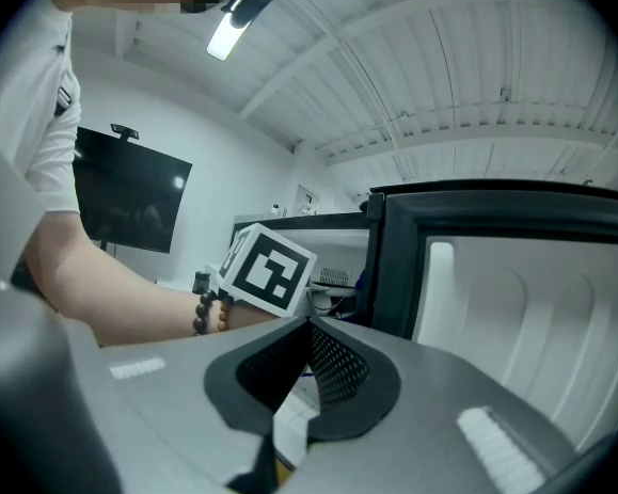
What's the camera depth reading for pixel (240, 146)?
around 1.677 meters
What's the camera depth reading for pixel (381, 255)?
around 0.101 meters
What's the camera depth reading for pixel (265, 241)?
around 0.142 meters
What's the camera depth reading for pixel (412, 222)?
around 0.088 meters
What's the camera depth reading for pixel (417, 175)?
around 2.412 meters
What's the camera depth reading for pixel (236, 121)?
around 1.579 meters
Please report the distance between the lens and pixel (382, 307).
around 0.094 meters
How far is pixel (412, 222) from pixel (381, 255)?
around 0.029 meters
